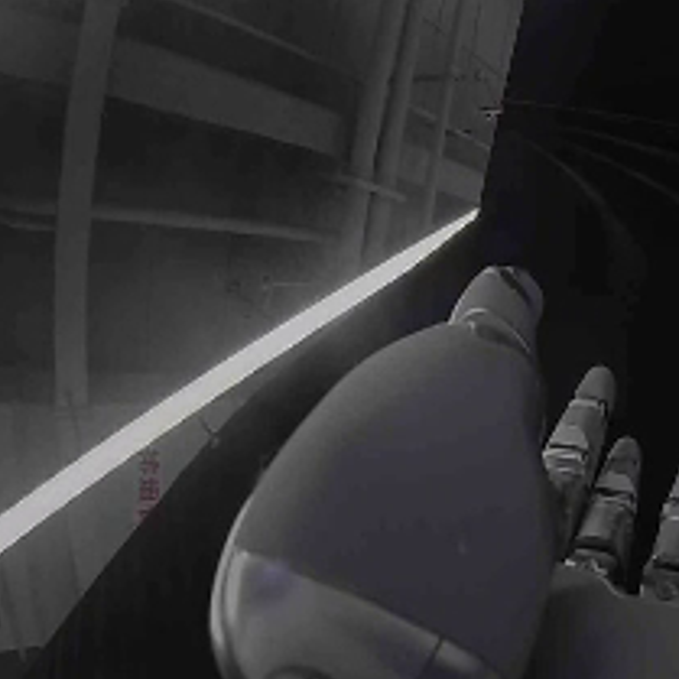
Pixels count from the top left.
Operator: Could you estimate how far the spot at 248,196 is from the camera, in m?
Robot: 2.48 m
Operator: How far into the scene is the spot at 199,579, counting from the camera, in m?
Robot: 0.80 m
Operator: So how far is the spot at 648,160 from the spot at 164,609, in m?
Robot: 1.31 m
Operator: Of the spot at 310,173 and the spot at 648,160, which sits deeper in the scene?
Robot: the spot at 310,173
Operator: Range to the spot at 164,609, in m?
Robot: 0.78 m
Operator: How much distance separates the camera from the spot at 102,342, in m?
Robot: 2.26 m
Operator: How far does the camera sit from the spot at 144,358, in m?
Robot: 2.43 m
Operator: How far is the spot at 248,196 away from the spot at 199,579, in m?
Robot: 1.96 m
